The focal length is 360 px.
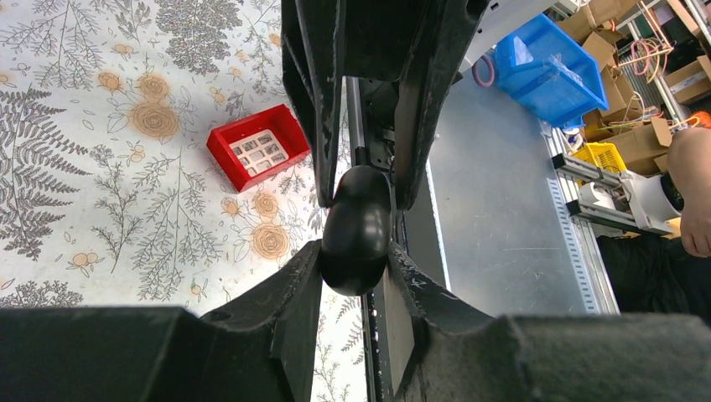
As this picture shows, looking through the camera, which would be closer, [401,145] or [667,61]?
[401,145]

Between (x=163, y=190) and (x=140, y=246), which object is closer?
(x=140, y=246)

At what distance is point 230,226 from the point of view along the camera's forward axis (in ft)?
1.22

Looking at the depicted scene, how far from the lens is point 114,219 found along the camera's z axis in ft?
1.04

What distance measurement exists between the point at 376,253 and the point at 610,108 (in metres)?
3.69

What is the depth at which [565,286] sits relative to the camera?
0.64 m

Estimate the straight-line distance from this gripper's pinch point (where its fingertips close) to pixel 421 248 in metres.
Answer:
0.36

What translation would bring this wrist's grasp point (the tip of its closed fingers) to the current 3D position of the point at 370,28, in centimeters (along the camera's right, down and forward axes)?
(0.8, -9.9, 1.3)

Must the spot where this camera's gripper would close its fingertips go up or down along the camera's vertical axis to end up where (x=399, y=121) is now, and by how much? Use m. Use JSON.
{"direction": "up", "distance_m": 0.056}

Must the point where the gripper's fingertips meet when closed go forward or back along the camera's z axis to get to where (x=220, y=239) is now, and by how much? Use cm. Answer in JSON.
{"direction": "forward", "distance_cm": 21.1}

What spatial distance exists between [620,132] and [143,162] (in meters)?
3.58

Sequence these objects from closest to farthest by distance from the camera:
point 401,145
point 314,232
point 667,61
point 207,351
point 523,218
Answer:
point 207,351, point 401,145, point 314,232, point 523,218, point 667,61

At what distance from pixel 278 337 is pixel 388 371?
0.38m

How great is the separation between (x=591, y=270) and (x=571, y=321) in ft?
2.69

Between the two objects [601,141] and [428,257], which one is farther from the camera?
[601,141]

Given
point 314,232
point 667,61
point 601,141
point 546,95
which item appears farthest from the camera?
point 667,61

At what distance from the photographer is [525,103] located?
31.59 inches

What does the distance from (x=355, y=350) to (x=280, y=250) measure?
0.14m

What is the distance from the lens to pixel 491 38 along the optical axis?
41.4 cm

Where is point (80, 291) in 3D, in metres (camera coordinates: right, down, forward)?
(-0.223, 0.070, 0.287)

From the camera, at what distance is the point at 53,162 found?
12.18 inches

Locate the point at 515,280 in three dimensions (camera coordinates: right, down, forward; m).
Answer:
(0.252, 0.122, 0.574)

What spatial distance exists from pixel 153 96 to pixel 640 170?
10.805 ft

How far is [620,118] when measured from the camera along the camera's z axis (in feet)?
9.88

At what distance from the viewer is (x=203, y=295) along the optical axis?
333 millimetres

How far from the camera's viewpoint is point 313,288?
0.10m

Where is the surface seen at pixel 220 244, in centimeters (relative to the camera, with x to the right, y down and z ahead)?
(-13.6, 3.9, 35.8)
